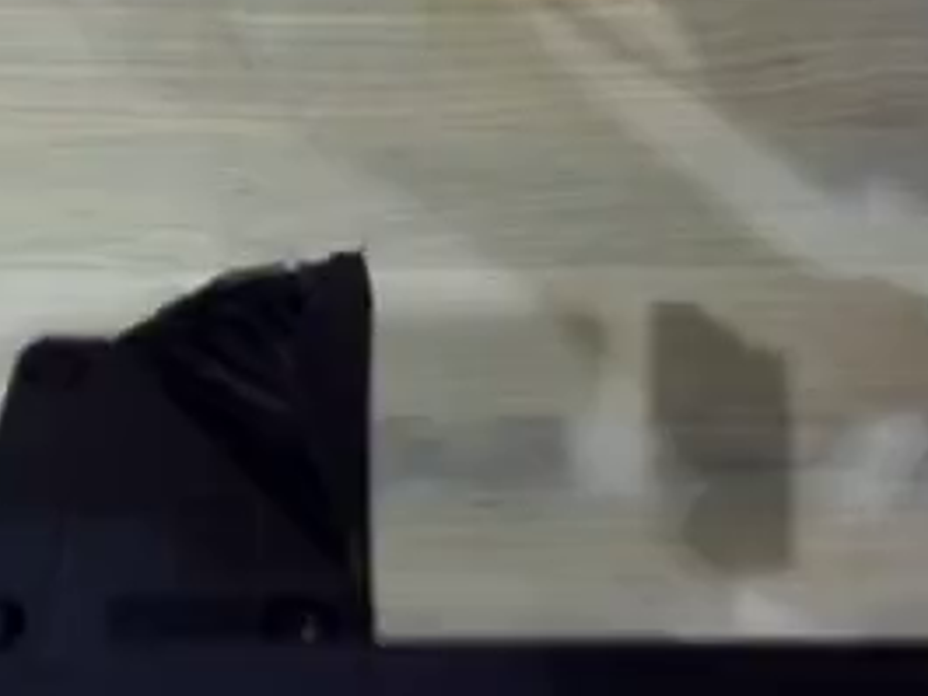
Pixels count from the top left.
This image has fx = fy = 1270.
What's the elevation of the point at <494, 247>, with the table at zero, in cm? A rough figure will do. 0 cm
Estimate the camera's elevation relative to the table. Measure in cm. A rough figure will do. 40 cm
